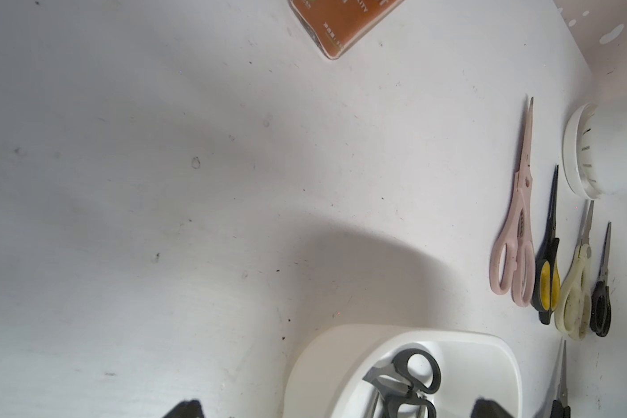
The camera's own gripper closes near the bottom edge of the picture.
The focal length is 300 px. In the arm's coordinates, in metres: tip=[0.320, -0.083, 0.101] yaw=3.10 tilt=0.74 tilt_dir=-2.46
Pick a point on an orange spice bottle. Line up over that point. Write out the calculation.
Orange spice bottle: at (339, 9)
Where the gripper would land: (248, 339)
Gap right in the picture ≈ 0.038 m
Gap up in the picture ≈ 0.168 m
Picture right, in the arm's axes = (cos(yaw), sin(yaw)) = (cos(3.10), sin(3.10)) = (-0.999, 0.042)
Picture up, in the arm's axes = (-sin(yaw), cos(yaw)) = (-0.042, -0.999)
Move = gap right * picture right + gap up * picture up = 0.038 * (-0.999, 0.042) + 0.168 * (-0.042, -0.999) = (-0.045, -0.166) m
New position = tip + move = (0.320, -0.083) + (-0.045, -0.166) = (0.275, -0.249) m
Distance to move = sqrt((-0.045)^2 + (-0.166)^2) = 0.172 m
Lined up before the move (within 0.02 m)? 0.172 >= 0.02, so no
